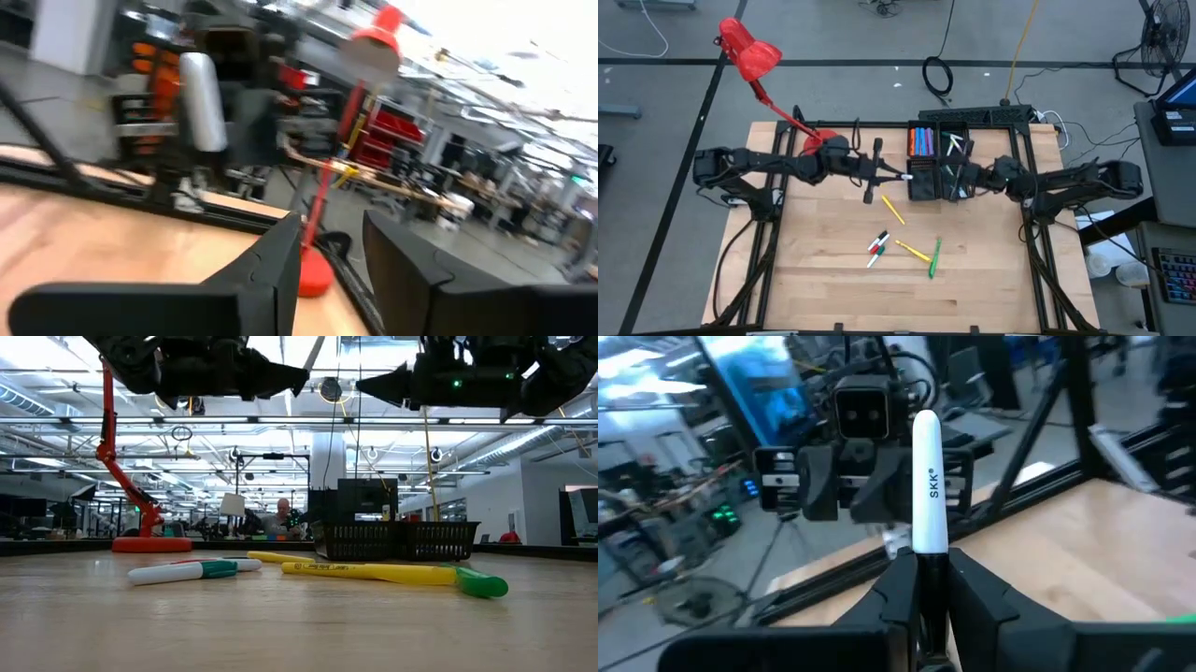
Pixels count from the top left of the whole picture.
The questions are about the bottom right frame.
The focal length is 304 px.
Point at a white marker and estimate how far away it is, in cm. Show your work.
Pixel: (927, 484)
Opposite edges: (912, 482), (944, 482)
Apparent size = 944 - 912 = 32 px
Actual size ≈ 1.1 cm
Depth = focal length · actual size / apparent size = 304 · 1.1 / 32 = 10.5 cm
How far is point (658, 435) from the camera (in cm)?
426.9
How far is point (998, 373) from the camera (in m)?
3.491
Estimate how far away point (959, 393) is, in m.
3.582
